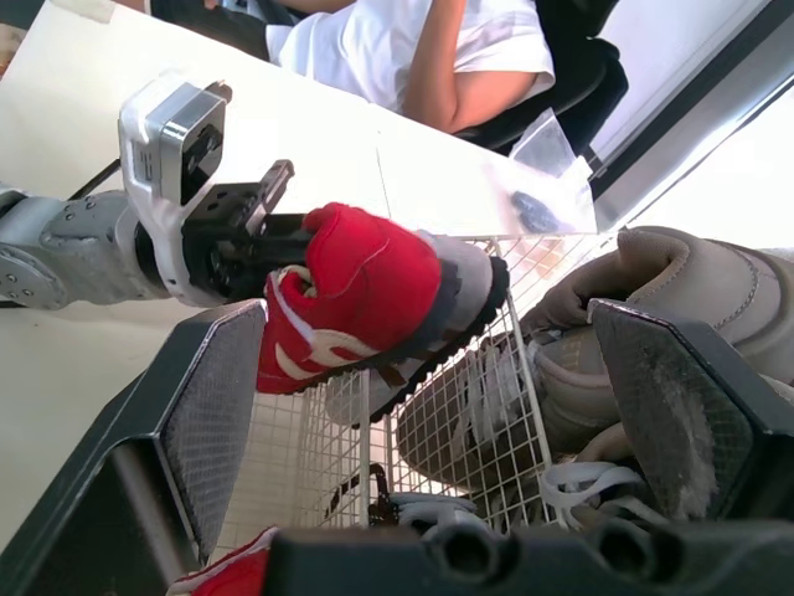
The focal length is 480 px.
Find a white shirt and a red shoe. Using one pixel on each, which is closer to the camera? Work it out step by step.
White shirt: at (356, 50), depth ≈ 97.4 cm
Red shoe: at (370, 303), depth ≈ 20.2 cm
Depths: 20.2 < 97.4
Answer: red shoe
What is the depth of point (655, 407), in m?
0.080
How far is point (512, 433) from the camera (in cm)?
24.6
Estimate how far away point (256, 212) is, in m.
0.231
